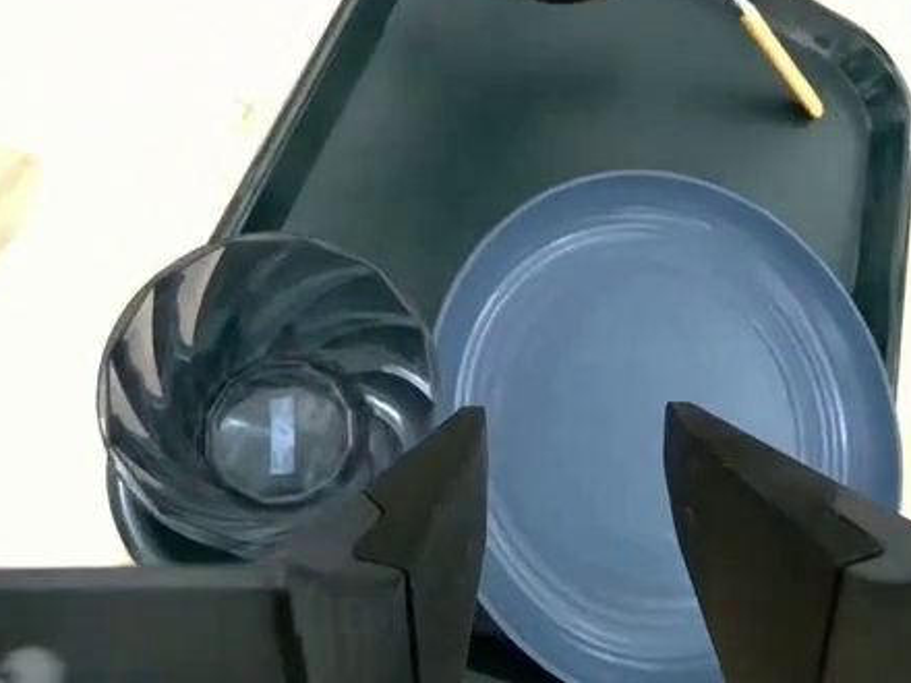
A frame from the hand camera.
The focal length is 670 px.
[INFO] the dark translucent cup @ (220, 433) depth value: 26.9 cm
[INFO] the dark translucent cup @ (220, 433) left-right relation to gripper: left
